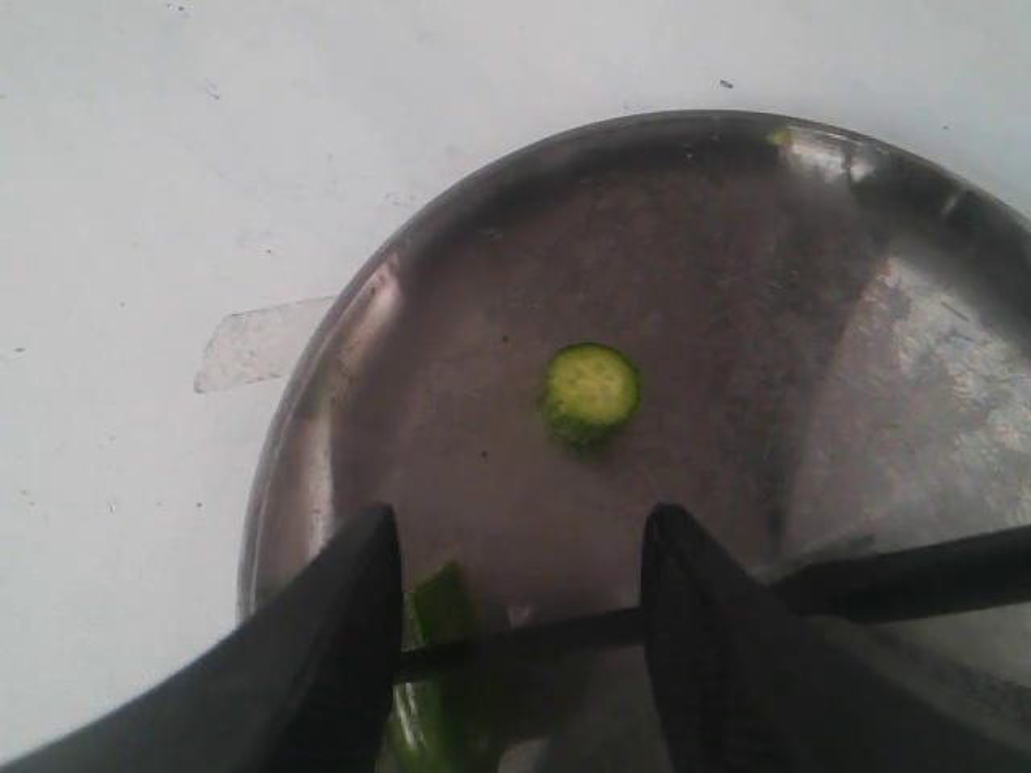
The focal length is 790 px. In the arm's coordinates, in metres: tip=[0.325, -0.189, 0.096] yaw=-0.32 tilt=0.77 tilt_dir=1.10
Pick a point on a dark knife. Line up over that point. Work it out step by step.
Dark knife: pixel (564, 640)
Going straight down, the gripper lands at: (474, 607)
Offset right in the picture ~ 0.021 m
Offset up in the picture ~ -0.007 m
Picture right, in the arm's axes = (cos(yaw), sin(yaw)) = (cos(-0.32), sin(-0.32)) = (0.949, -0.315)
Picture up, in the arm's axes = (-sin(yaw), cos(yaw)) = (0.315, 0.949)
Move = offset right * picture right + offset up * picture up = 0.021 * (0.949, -0.315) + (-0.007) * (0.315, 0.949) = (0.018, -0.013) m
Goal = tip + move = (0.325, -0.189) + (0.018, -0.013) = (0.343, -0.202) m
Distance to move = sqrt(0.018**2 + (-0.013)**2) = 0.022 m
Already lined up (within 0.02 m)? 0.022 >= 0.02, so no
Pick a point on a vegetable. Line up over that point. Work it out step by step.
Vegetable: pixel (432, 719)
Going straight down, the gripper lands at: (474, 607)
Offset right in the picture ~ -0.009 m
Offset up in the picture ~ -0.023 m
Picture right, in the arm's axes = (cos(yaw), sin(yaw)) = (cos(-0.32), sin(-0.32)) = (0.949, -0.315)
Picture up, in the arm's axes = (-sin(yaw), cos(yaw)) = (0.315, 0.949)
Move = offset right * picture right + offset up * picture up = -0.009 * (0.949, -0.315) + (-0.023) * (0.315, 0.949) = (-0.016, -0.019) m
Goal = tip + move = (0.325, -0.189) + (-0.016, -0.019) = (0.309, -0.208) m
Distance to move = sqrt((-0.016)**2 + (-0.019)**2) = 0.025 m
Already lined up (within 0.02 m)? 0.025 >= 0.02, so no
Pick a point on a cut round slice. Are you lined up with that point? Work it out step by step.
Cut round slice: pixel (590, 390)
Going straight down, the gripper lands at: (474, 607)
Offset right in the picture ~ 0.026 m
Offset up in the picture ~ 0.051 m
Picture right, in the arm's axes = (cos(yaw), sin(yaw)) = (cos(-0.32), sin(-0.32)) = (0.949, -0.315)
Picture up, in the arm's axes = (-sin(yaw), cos(yaw)) = (0.315, 0.949)
Move = offset right * picture right + offset up * picture up = 0.026 * (0.949, -0.315) + 0.051 * (0.315, 0.949) = (0.041, 0.040) m
Goal = tip + move = (0.325, -0.189) + (0.041, 0.040) = (0.366, -0.149) m
Distance to move = sqrt(0.041**2 + 0.040**2) = 0.057 m
Lined up (within 0.02 m)? 0.057 >= 0.02, so no
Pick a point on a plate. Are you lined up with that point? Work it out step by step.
Plate: pixel (838, 372)
Going straight down, the gripper lands at: (474, 607)
Offset right in the picture ~ 0.102 m
Offset up in the picture ~ 0.065 m
Picture right, in the arm's axes = (cos(yaw), sin(yaw)) = (cos(-0.32), sin(-0.32)) = (0.949, -0.315)
Picture up, in the arm's axes = (-sin(yaw), cos(yaw)) = (0.315, 0.949)
Move = offset right * picture right + offset up * picture up = 0.102 * (0.949, -0.315) + 0.065 * (0.315, 0.949) = (0.117, 0.030) m
Goal = tip + move = (0.325, -0.189) + (0.117, 0.030) = (0.442, -0.159) m
Distance to move = sqrt(0.117**2 + 0.030**2) = 0.121 m
Lined up (within 0.02 m)? 0.121 >= 0.02, so no
